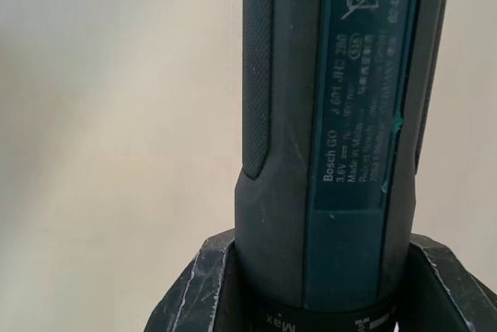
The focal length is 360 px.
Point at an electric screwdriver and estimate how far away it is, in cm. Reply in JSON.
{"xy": [340, 52], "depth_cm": 5.5}
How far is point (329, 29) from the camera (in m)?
0.054
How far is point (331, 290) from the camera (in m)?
0.066
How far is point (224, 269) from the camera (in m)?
0.070
